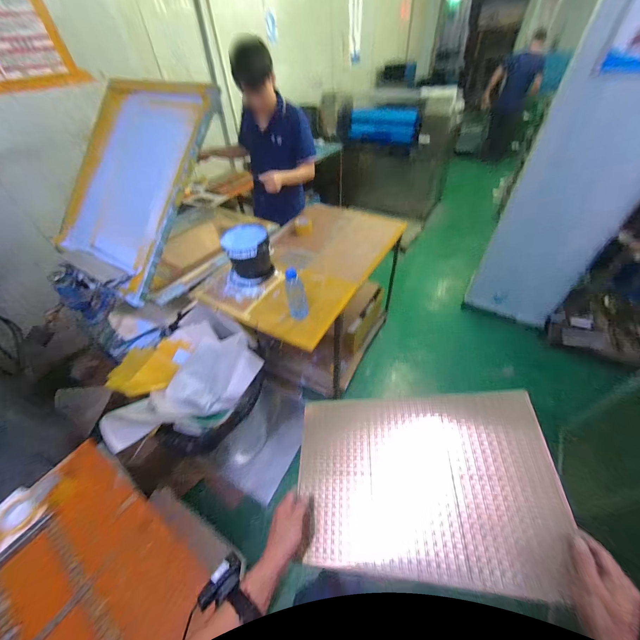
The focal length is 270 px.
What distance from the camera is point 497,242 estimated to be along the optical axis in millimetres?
1909

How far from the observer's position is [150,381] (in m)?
1.22

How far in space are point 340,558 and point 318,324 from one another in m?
0.68

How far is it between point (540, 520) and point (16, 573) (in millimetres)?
1226

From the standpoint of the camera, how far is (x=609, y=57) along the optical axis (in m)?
1.11

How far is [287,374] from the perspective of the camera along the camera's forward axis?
189.5 centimetres

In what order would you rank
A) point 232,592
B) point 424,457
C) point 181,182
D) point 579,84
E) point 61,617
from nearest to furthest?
point 232,592 < point 424,457 < point 61,617 < point 181,182 < point 579,84

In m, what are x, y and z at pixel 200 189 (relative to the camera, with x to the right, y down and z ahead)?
(-1.018, -1.110, 2.284)

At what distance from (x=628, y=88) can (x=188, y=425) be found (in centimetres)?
230.3

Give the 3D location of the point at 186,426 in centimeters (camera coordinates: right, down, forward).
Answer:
(-53.3, 42.3, 107.3)

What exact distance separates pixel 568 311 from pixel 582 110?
115.8 centimetres

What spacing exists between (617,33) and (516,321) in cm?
153.8

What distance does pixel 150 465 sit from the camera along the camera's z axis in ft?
4.22

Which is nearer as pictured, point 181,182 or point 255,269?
point 181,182

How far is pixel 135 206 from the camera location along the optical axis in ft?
4.61

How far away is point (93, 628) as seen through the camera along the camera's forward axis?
2.061 ft

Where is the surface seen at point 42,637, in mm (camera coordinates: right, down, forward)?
(-640, 731, 620)

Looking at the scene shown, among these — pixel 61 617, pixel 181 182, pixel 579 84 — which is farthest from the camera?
pixel 579 84

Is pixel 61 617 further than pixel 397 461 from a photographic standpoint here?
Yes

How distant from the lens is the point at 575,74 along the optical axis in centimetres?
123.3

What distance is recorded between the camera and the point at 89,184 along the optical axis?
136.4 cm

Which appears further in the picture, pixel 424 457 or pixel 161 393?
pixel 161 393

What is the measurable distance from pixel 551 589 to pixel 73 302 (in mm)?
1738
